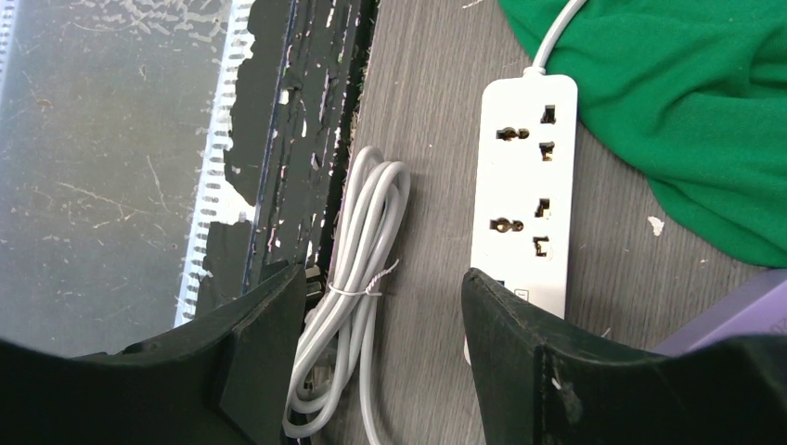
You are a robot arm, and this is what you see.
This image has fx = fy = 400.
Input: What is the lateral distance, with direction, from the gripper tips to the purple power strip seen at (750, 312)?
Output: Right: 0.158 metres
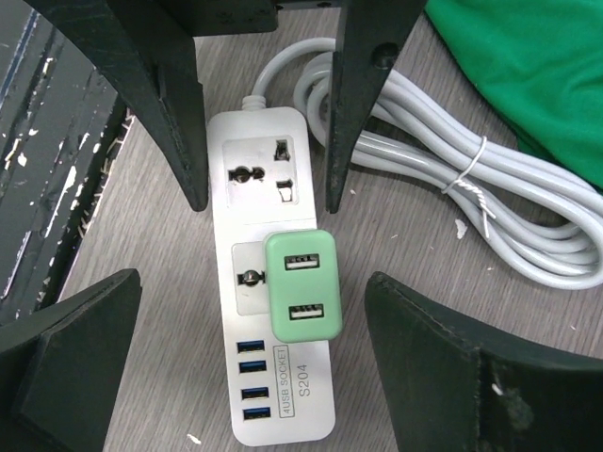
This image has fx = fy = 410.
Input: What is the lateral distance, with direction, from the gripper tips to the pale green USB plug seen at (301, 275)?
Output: Right: 0.019 metres
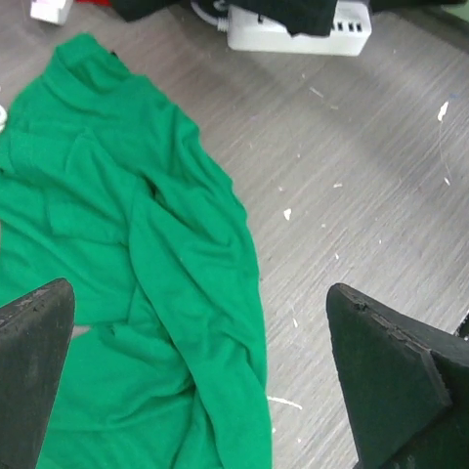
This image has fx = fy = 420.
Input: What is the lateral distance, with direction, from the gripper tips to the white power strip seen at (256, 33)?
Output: Right: 0.058 metres
